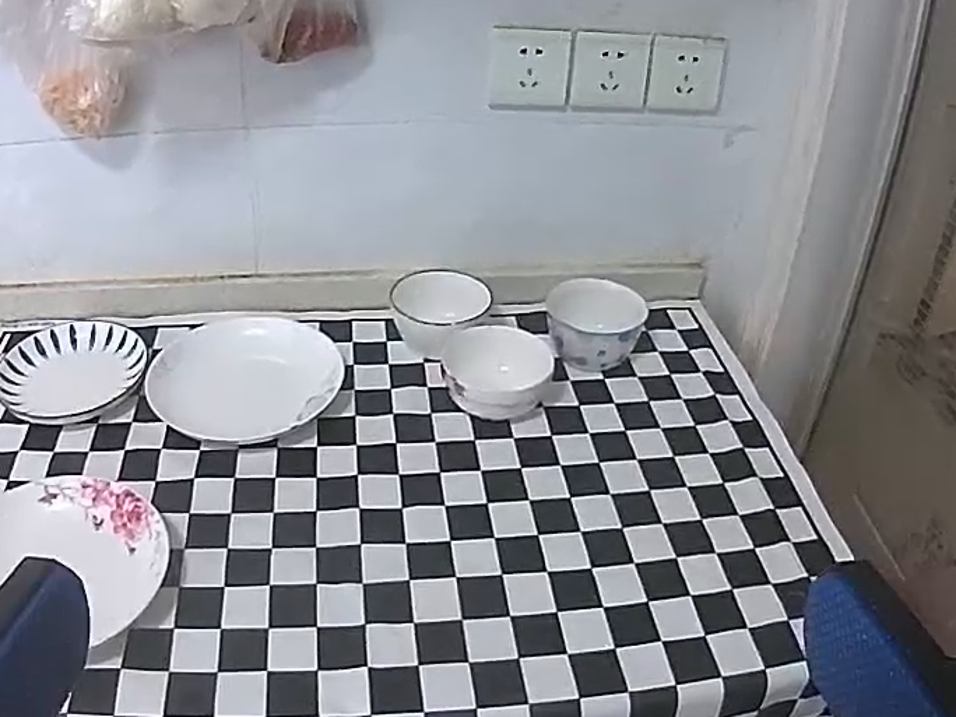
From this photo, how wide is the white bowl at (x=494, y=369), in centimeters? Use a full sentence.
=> The real-world width of the white bowl at (x=494, y=369) is close to 9.4cm.
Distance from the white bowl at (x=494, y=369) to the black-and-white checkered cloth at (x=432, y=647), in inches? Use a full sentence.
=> The white bowl at (x=494, y=369) lies at a distance from the black-and-white checkered cloth at (x=432, y=647) of about 11.4in.
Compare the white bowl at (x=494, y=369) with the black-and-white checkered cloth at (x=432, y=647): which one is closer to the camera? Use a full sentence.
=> Between the white bowl at (x=494, y=369) and the black-and-white checkered cloth at (x=432, y=647), the one more in the foreground is the black-and-white checkered cloth.
